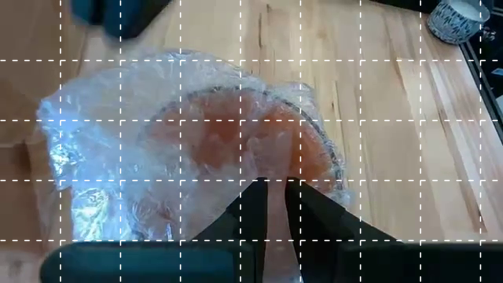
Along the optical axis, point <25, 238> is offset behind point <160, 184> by 3.5 centimeters.
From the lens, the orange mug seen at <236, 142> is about 11.9 centimeters away.
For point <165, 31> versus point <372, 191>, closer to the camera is point <372, 191>.
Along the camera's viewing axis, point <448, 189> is 24.7 centimeters out.
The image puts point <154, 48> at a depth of 25.9 centimeters.
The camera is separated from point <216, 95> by 11.6 centimeters.
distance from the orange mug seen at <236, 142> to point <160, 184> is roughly 3.9 centimeters
